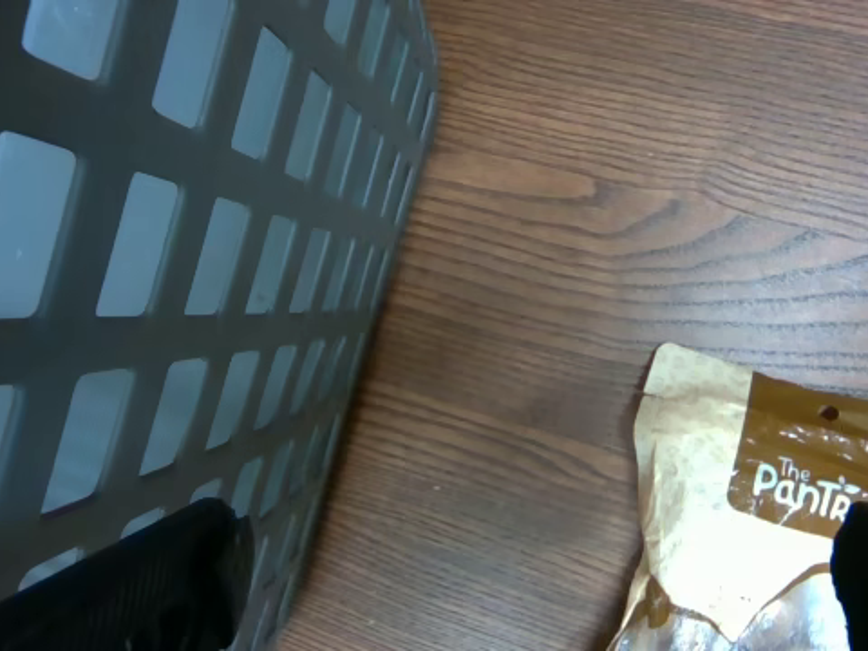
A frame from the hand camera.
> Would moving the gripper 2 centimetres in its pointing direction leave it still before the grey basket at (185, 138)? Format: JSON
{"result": true}
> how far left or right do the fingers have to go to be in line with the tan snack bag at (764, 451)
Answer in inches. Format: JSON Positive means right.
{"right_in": 3.9}
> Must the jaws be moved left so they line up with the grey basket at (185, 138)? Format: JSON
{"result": true}
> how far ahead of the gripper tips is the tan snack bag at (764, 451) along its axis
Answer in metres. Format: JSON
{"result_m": 0.123}
